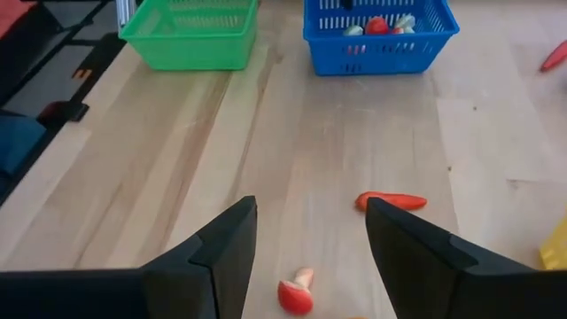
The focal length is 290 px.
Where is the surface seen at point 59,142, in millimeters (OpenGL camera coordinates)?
(-253, 22, -321)

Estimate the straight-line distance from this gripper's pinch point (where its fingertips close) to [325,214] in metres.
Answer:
0.138

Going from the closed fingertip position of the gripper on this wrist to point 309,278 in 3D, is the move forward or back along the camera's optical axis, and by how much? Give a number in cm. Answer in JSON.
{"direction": "forward", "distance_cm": 9.8}

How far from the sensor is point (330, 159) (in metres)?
0.273

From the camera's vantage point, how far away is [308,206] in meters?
0.248

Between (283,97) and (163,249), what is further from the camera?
(283,97)

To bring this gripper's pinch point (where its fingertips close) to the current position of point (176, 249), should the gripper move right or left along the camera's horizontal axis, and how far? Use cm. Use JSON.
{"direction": "left", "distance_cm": 3.5}

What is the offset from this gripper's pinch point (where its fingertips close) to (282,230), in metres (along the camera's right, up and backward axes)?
(-0.012, -0.039, -0.129)

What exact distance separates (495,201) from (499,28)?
0.847 ft

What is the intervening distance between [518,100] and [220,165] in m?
0.311

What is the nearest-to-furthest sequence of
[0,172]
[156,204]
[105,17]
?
[156,204] < [0,172] < [105,17]

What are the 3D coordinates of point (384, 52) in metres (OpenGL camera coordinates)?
(0.106, 0.115, -0.302)

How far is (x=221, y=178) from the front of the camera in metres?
0.273

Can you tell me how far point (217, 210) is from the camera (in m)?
0.254

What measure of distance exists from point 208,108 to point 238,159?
85mm

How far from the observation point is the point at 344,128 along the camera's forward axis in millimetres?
293

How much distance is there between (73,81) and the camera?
1751 millimetres

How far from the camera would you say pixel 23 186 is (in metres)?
0.290

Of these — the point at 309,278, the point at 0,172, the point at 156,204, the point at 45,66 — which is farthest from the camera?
the point at 45,66

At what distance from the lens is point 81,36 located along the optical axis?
2053 millimetres

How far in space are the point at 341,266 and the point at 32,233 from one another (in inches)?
10.84

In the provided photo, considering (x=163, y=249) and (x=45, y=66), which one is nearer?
(x=163, y=249)

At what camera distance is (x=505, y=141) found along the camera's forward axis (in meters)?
0.267

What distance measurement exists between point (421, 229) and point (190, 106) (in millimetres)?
304

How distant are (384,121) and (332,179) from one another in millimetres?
87

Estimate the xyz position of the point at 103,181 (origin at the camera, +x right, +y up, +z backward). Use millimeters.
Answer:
(-180, -19, -284)
